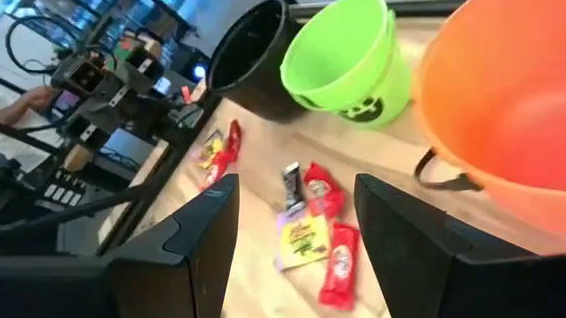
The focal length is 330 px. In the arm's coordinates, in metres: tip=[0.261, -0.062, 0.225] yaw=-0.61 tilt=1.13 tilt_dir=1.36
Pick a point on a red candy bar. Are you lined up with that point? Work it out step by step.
Red candy bar: at (337, 292)
Where the gripper would land if lowered straight down: (478, 294)
Error right in the image ≈ -0.126 m
Error up in the image ≈ 0.016 m
Image right, in the arm's axes = (cos(yaw), sin(yaw)) = (cos(-0.61), sin(-0.61)) = (0.820, -0.573)
Image up, in the arm's axes = (-sin(yaw), cos(yaw)) = (0.573, 0.820)
Move = error right · image right + error up · image up = -0.126 · (0.820, -0.573) + 0.016 · (0.573, 0.820) = (-0.094, 0.085) m
New position = tip + move = (0.261, -0.062) + (-0.094, 0.085) = (0.167, 0.023) m
Distance to move = √((-0.094)² + 0.085²) = 0.127 m
Lined up (within 0.02 m)? 0.127 ≥ 0.02, so no
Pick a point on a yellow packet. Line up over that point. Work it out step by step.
Yellow packet: at (303, 237)
Where the gripper would land if lowered straight down: (478, 294)
Error right in the image ≈ -0.161 m
Error up in the image ≈ 0.079 m
Image right, in the arm's axes = (cos(yaw), sin(yaw)) = (cos(-0.61), sin(-0.61)) = (0.820, -0.573)
Image up, in the arm's axes = (-sin(yaw), cos(yaw)) = (0.573, 0.820)
Move = error right · image right + error up · image up = -0.161 · (0.820, -0.573) + 0.079 · (0.573, 0.820) = (-0.087, 0.157) m
New position = tip + move = (0.261, -0.062) + (-0.087, 0.157) = (0.174, 0.095) m
Distance to move = √((-0.087)² + 0.157²) = 0.179 m
Lined up before the move (within 0.02 m)? 0.179 ≥ 0.02, so no
